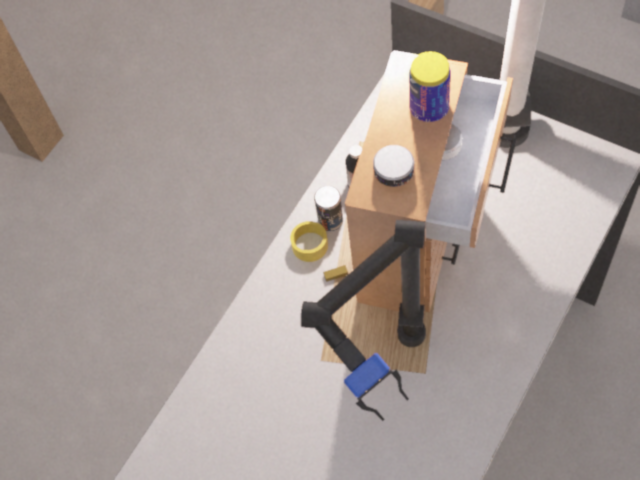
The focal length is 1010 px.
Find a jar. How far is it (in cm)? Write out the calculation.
Location: (429, 87)
Opposite edges: (430, 52), (430, 121)
Size in the image = 121 − 52 = 69 px
True size ≈ 14.9 cm
Depth = focal length × true size / size in the image = 1010 × 14.9 / 69 = 218.1 cm
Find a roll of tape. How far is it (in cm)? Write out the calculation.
Location: (306, 229)
Opposite edges: (309, 221), (309, 261)
Size in the image = 261 − 221 = 40 px
True size ≈ 10.4 cm
Depth = focal length × true size / size in the image = 1010 × 10.4 / 40 = 262.6 cm
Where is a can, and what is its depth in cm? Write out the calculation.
Location: (393, 166)
Opposite edges: (393, 145), (393, 186)
Size in the image = 186 − 145 = 41 px
True size ≈ 8.9 cm
Depth = focal length × true size / size in the image = 1010 × 8.9 / 41 = 219.2 cm
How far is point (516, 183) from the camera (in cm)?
259.7
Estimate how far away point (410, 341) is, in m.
2.374
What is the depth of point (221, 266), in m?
3.591
